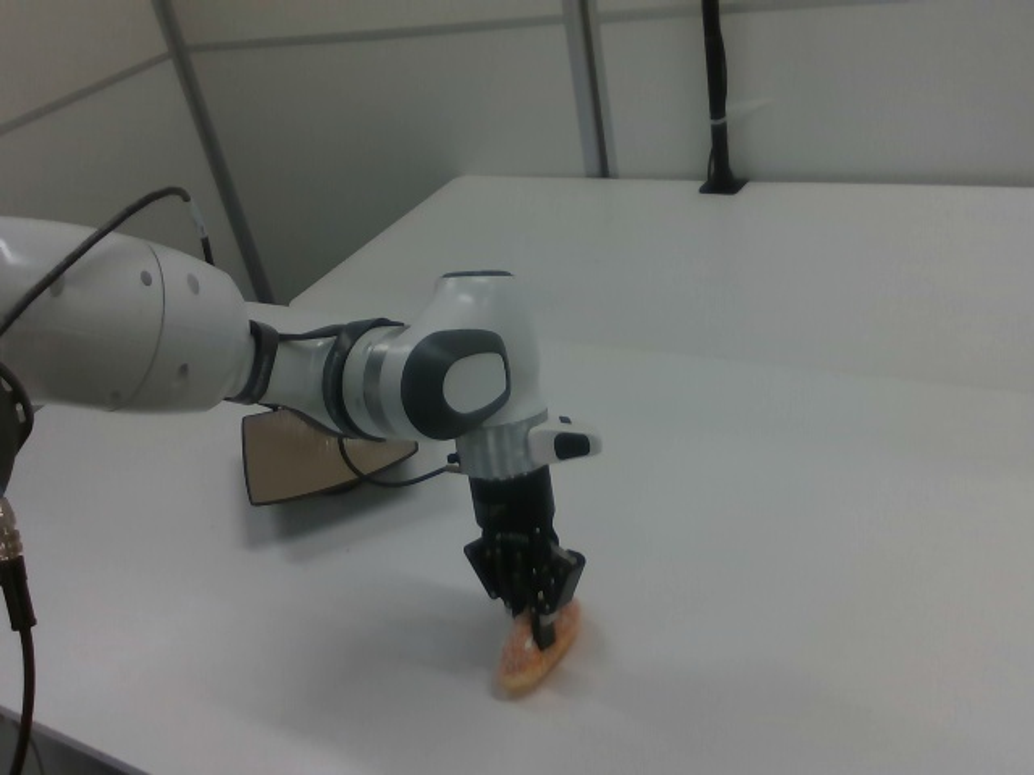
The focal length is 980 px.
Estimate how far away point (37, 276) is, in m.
0.532
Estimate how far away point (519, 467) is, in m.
0.852
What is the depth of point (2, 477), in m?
0.495
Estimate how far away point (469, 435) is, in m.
0.851
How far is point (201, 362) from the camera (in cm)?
60.1
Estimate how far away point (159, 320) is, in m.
0.577
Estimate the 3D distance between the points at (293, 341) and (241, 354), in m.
0.173
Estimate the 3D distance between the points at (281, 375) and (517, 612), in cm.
32.1
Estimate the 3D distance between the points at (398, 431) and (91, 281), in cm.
29.0
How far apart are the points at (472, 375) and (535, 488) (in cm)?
14.4
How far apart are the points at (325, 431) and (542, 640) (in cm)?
28.1
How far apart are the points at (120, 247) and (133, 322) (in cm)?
4.8
